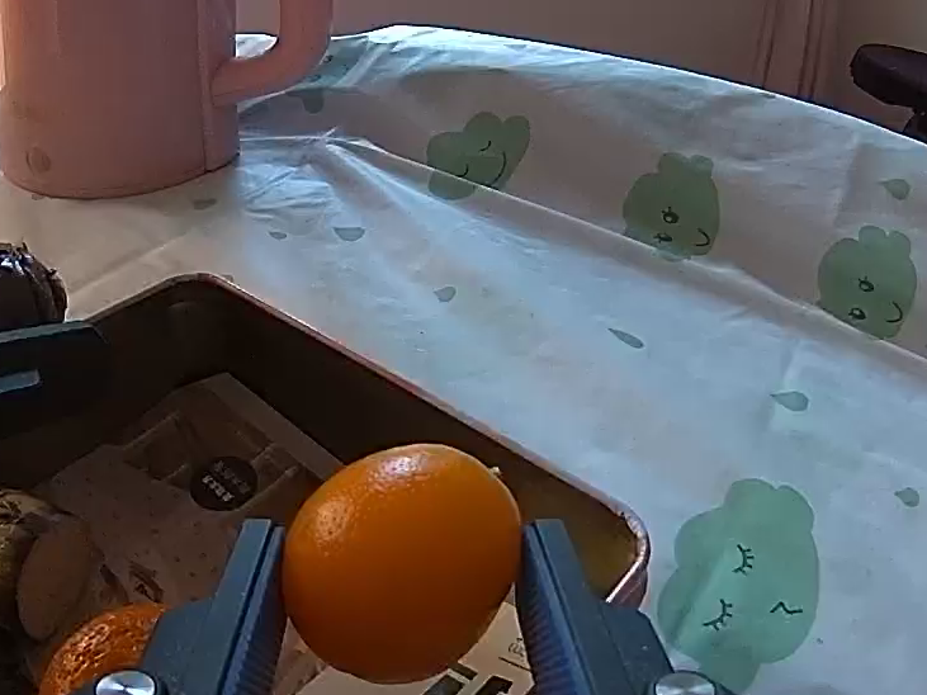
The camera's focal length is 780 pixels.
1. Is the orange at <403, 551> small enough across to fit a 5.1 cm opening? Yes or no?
yes
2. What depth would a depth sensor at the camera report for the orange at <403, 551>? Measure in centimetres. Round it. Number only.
11
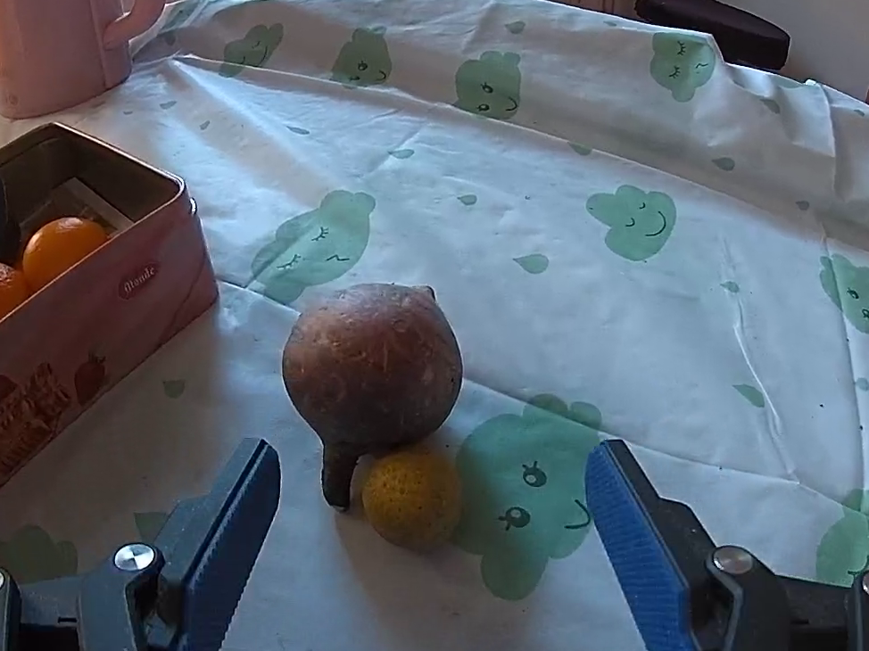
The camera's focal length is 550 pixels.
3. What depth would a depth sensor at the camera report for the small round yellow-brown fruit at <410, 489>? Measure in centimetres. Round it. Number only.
13
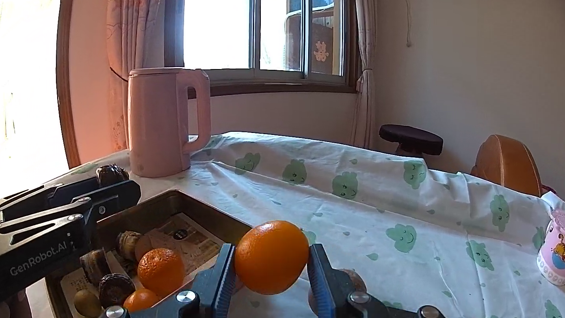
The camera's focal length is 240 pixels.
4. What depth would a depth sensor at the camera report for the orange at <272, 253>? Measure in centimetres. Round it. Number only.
11
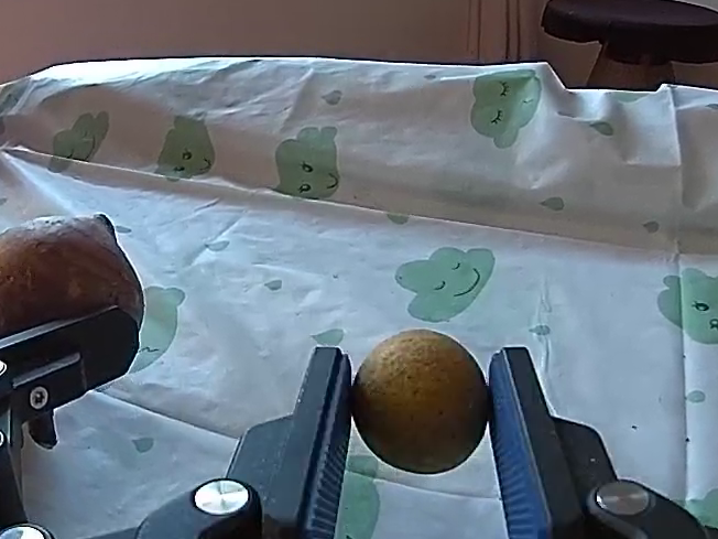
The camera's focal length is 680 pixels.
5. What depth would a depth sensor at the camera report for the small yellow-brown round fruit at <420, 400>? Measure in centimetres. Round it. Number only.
11
